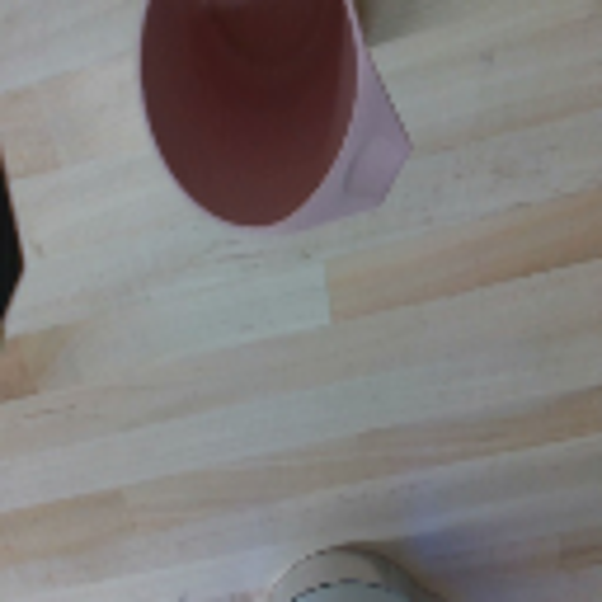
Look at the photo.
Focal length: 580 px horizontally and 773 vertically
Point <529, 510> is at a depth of 16.9 inches.
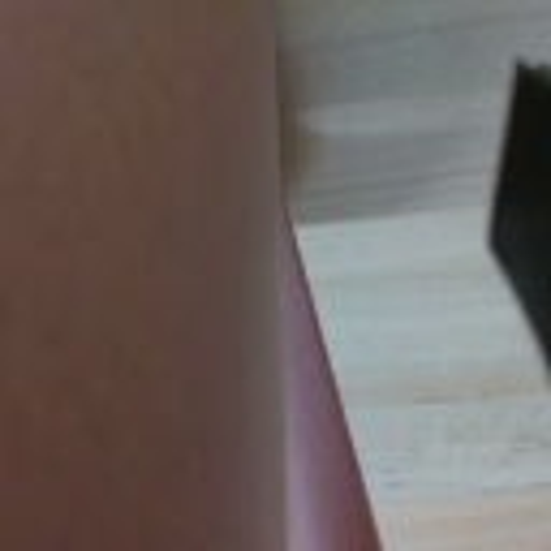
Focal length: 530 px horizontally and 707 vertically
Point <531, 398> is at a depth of 6.0 inches.
